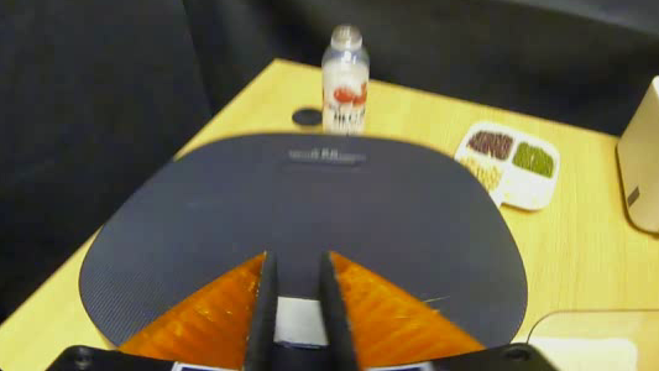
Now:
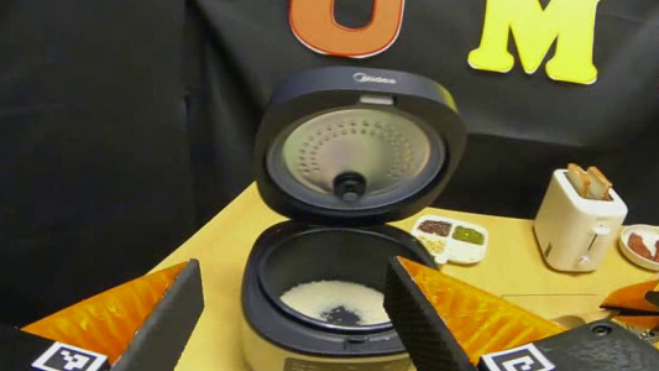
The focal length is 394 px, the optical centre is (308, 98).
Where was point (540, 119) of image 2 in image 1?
[631, 0]
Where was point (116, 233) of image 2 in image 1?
[126, 148]
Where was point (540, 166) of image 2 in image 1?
[629, 60]
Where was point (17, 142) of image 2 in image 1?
out of view
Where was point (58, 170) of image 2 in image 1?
[42, 92]
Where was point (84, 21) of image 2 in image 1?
out of view
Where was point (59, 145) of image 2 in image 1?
[36, 65]
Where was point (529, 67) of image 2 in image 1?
out of view
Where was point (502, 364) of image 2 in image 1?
on the gripper
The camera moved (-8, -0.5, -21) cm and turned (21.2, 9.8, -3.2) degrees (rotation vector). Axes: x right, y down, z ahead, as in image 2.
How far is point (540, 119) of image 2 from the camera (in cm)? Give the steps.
In image 1: (631, 0)
Lens distortion: too large to triangulate
Estimated depth ≈ 84.8 cm
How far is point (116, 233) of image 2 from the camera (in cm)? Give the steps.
In image 1: (126, 148)
Lens distortion: too large to triangulate
Estimated depth ≈ 88.0 cm
